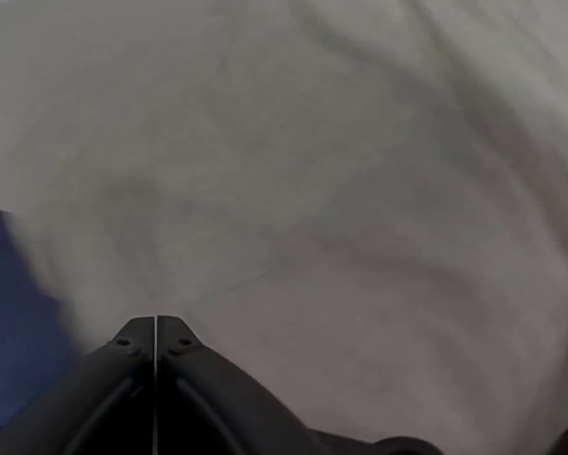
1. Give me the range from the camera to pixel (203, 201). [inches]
About 6in.
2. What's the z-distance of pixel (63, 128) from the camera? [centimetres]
About 19cm.
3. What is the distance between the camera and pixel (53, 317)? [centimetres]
About 12cm.
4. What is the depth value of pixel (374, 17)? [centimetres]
About 25cm.
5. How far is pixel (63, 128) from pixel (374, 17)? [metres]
About 0.25m.
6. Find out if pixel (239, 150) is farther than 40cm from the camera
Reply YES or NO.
NO.
